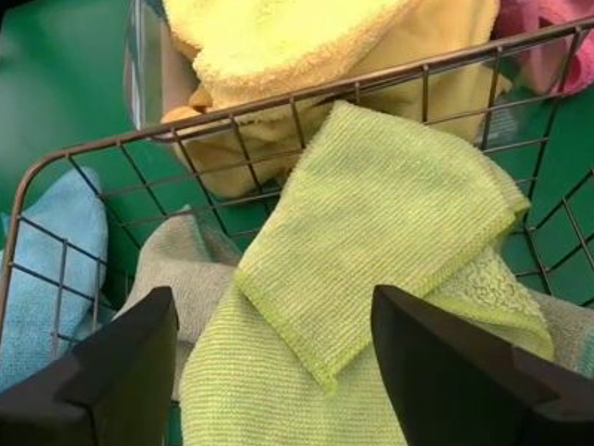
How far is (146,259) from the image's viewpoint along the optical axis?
0.244m

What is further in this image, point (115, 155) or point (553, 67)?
point (115, 155)

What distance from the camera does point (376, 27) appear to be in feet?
0.743

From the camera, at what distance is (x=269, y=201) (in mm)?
342

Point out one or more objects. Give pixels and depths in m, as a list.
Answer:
- light-green towels (363, 235): 0.204 m

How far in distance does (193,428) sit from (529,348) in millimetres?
135

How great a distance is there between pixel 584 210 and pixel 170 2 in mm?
279

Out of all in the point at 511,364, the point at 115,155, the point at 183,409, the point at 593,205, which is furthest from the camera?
the point at 115,155

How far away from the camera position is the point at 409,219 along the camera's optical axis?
206 millimetres

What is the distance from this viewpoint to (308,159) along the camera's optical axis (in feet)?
0.707

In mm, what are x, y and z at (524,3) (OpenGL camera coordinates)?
(138, 134, -320)

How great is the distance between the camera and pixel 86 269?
0.287 metres

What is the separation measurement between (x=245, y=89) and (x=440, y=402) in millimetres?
174

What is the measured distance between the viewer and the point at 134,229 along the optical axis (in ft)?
1.158

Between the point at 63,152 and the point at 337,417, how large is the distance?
174 mm

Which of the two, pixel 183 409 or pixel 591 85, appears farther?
pixel 591 85

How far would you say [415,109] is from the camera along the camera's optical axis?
0.256 meters

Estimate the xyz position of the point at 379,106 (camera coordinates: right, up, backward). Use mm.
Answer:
(39, 57, -246)
